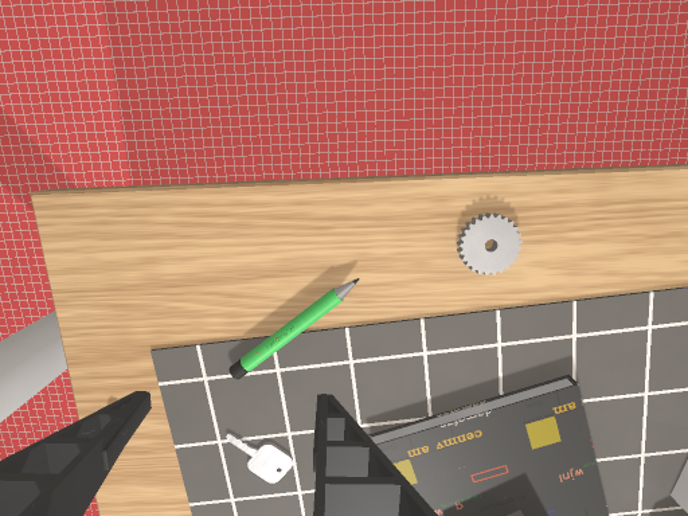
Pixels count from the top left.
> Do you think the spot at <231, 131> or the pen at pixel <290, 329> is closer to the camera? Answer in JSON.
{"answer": "pen at pixel <290, 329>"}
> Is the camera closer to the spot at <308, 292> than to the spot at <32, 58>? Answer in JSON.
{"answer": true}
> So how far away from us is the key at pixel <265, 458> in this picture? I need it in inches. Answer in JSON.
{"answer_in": 12.6}
